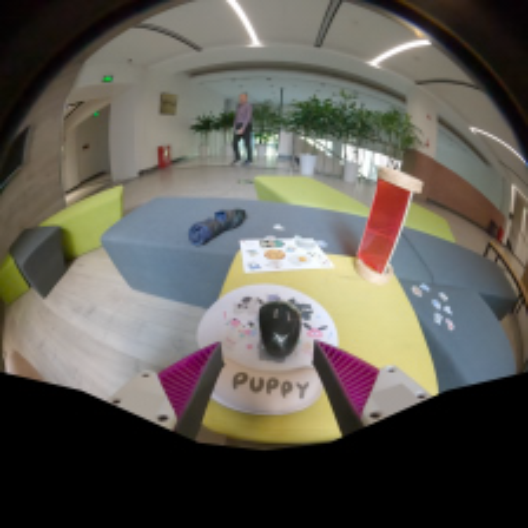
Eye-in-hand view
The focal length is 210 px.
Question: What's the depth of the mouse in this frame? Answer in centimetres.
Answer: 27.9

Question: In this image, is the mouse narrower than 10 cm?
Answer: Yep

